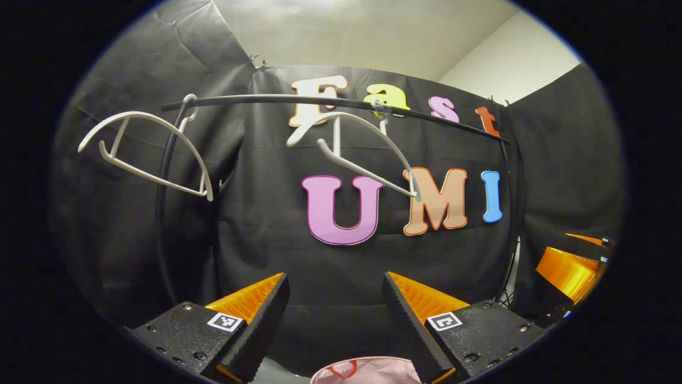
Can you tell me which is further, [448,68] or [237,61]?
[448,68]

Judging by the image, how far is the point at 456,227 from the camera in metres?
0.681

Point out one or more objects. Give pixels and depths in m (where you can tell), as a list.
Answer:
- black rail (337, 103): 0.304 m
- pink hamper (367, 374)

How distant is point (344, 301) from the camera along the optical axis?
598mm

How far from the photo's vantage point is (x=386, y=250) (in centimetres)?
65.0

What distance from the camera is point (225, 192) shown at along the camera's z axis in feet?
2.038

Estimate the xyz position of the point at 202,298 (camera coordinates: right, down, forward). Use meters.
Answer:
(-0.478, 0.430, 0.444)

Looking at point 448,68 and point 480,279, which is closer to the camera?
point 480,279

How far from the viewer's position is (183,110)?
21.8 centimetres

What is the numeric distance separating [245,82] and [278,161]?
1.724ft

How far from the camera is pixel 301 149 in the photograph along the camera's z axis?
27.86 inches

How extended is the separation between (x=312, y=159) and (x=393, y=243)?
18.07 inches

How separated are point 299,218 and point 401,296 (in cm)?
57.8

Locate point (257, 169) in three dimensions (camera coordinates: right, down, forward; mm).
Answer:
(-312, -94, 673)

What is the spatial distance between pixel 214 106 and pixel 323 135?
1.469ft

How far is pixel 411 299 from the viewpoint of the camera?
0.342 feet

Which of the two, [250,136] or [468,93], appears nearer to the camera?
[250,136]

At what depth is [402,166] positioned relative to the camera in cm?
72.2
